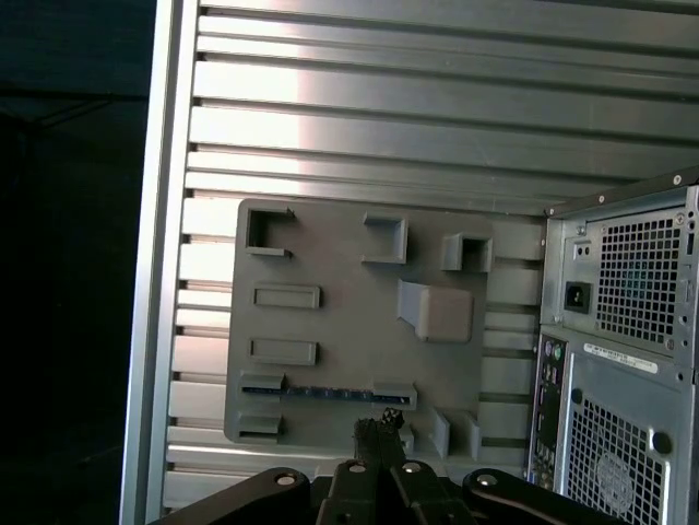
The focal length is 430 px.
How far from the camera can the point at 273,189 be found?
377mm

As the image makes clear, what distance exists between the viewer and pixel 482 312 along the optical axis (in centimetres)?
37.6

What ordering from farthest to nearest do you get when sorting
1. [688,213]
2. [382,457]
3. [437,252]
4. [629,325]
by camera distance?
[437,252], [629,325], [688,213], [382,457]

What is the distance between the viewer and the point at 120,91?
1.148m

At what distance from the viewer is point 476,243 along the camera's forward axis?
348 mm

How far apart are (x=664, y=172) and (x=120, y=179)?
1193 millimetres

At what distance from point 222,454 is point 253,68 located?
0.338 meters

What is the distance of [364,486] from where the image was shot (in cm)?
9.5

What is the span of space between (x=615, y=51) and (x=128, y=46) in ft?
3.932

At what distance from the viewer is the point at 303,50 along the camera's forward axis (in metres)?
0.377

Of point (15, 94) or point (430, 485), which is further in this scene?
point (15, 94)

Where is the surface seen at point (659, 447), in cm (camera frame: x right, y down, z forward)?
(16.6, 9.6, 22.8)

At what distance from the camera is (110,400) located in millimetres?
1165

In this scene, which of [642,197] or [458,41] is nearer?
[642,197]

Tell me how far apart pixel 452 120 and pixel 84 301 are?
114.5 cm

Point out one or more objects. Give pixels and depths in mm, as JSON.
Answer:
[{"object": "grey holder plate", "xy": [350, 328], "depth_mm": 371}]

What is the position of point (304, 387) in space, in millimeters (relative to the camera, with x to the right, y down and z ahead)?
(-37, 101, 366)

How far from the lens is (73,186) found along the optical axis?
3.798ft
